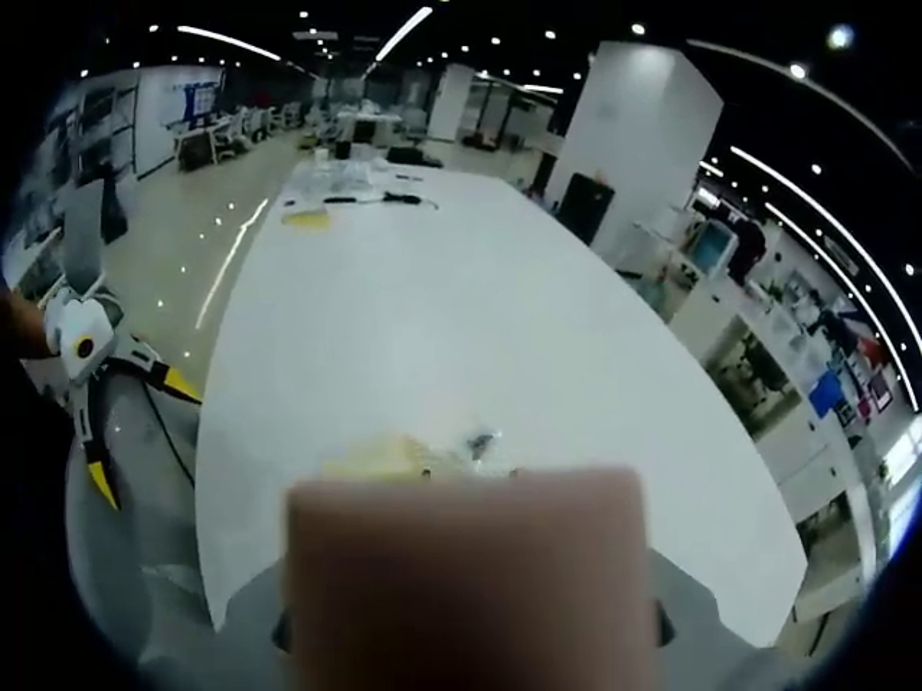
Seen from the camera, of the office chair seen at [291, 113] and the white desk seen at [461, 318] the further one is the office chair.
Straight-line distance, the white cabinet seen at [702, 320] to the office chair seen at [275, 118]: 8.181 meters.
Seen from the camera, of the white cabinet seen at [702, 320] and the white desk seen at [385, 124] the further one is the white desk.
